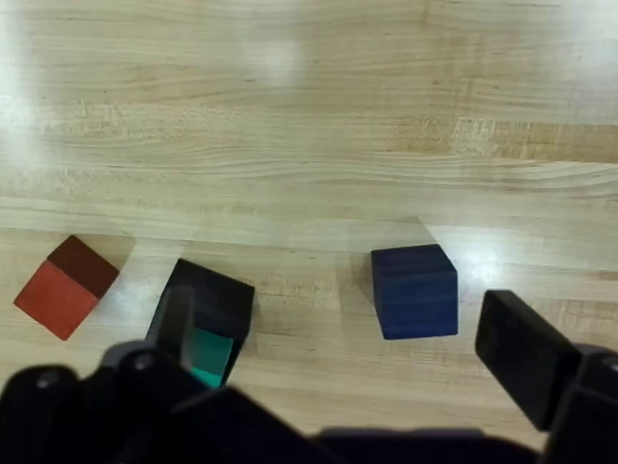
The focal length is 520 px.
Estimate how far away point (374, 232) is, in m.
0.396
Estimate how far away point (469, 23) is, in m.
0.336
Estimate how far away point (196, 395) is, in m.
0.096
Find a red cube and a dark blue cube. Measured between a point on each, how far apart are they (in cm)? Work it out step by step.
Red cube: pixel (64, 290), depth: about 38.7 cm
Dark blue cube: pixel (414, 272), depth: about 35.7 cm
Gap in the image plane: about 24.8 cm
Depth gap = 38.7 - 35.7 = 3.0 cm
Total distance = sqrt(gap in the image plane^2 + depth gap^2) = sqrt(24.8^2 + 3.0^2) = 25.0 cm
